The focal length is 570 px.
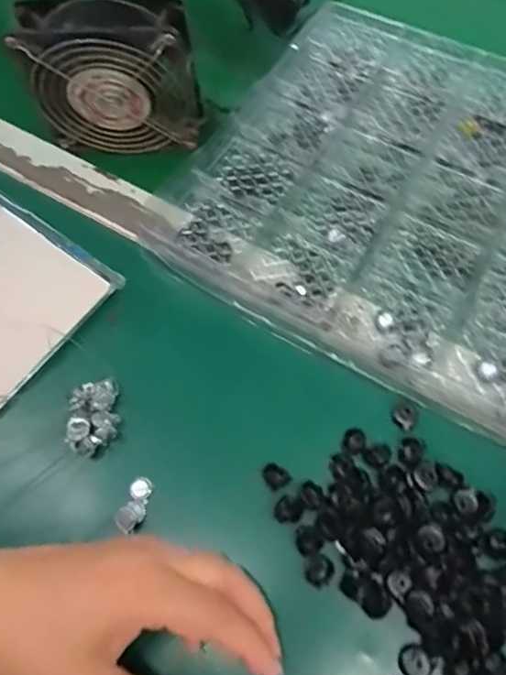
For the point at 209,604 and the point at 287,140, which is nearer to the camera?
the point at 209,604

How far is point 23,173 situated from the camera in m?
0.454

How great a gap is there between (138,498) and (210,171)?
23.0 cm

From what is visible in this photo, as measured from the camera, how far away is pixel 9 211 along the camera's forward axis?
439 millimetres

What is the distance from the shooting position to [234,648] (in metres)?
0.277

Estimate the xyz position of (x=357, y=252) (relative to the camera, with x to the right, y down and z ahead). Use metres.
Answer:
(0.073, -0.060, 0.389)

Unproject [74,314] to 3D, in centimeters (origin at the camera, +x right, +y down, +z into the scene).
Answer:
(-12.0, -1.7, 39.0)

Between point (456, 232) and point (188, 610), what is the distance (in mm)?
292

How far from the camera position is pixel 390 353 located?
364 millimetres

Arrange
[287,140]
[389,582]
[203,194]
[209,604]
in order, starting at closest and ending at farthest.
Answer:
[209,604] → [389,582] → [203,194] → [287,140]

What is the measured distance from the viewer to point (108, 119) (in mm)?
432

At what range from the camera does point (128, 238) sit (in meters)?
0.422

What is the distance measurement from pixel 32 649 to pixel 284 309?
223 mm

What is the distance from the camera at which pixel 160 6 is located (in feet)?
1.289

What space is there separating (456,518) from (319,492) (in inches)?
3.05

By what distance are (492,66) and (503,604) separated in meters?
0.411

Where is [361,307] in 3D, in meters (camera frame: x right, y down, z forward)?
(0.072, -0.021, 0.373)

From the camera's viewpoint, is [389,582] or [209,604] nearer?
[209,604]

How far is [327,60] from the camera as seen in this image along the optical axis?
0.478m

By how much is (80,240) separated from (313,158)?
0.610 feet

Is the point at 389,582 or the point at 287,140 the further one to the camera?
the point at 287,140

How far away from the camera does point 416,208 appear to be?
0.407 metres

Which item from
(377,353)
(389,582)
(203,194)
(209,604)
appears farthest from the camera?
(203,194)
